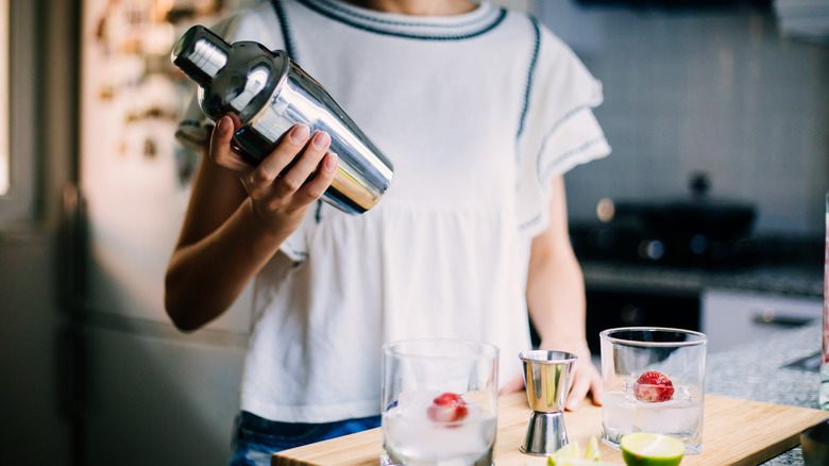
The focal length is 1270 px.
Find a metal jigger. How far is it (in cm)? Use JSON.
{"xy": [546, 399], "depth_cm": 100.3}
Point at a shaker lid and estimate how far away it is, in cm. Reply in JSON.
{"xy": [200, 54], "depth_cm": 95.4}
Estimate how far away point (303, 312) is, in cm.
131.3
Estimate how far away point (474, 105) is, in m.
1.371
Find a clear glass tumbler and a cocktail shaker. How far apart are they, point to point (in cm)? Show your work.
Clear glass tumbler: at (653, 383), depth ≈ 100.3 cm
Cocktail shaker: at (278, 111), depth ≈ 99.6 cm
Gap across the image ≈ 36.6 cm
Depth gap = 100.3 − 99.6 = 0.7 cm
Total distance = √(gap across the image² + depth gap²) = √(36.6² + 0.7²) = 36.6 cm
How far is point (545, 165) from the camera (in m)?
1.415
